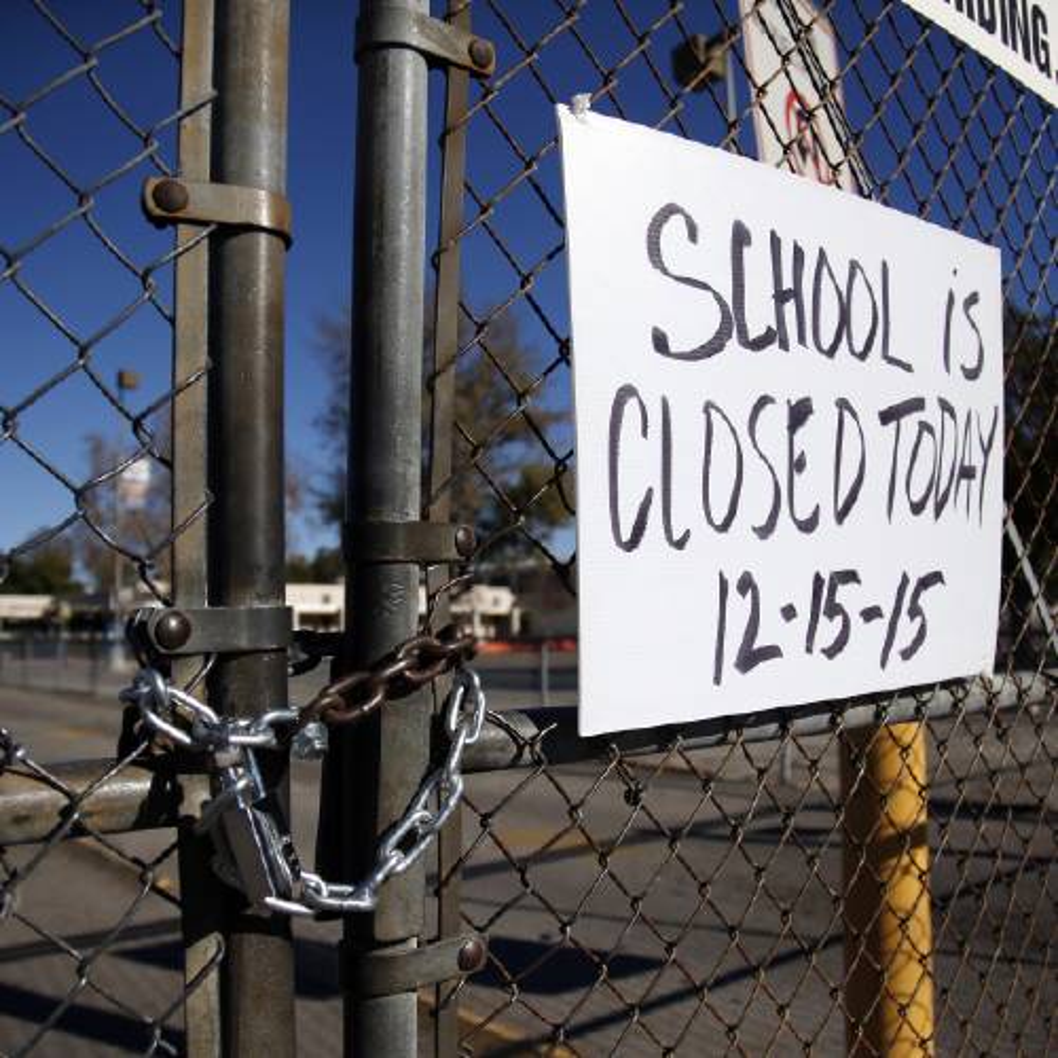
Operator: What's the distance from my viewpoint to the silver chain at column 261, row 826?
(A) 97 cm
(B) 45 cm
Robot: A
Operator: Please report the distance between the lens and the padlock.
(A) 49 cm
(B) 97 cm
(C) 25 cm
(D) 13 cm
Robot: B
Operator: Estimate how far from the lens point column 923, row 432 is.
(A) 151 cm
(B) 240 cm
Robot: A
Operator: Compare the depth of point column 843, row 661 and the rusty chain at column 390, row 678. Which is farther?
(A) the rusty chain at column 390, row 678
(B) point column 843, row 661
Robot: B
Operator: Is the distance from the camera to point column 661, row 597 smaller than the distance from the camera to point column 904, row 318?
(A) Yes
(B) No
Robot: A
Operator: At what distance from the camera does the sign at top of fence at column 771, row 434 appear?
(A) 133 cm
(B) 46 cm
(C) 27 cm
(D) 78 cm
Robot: A
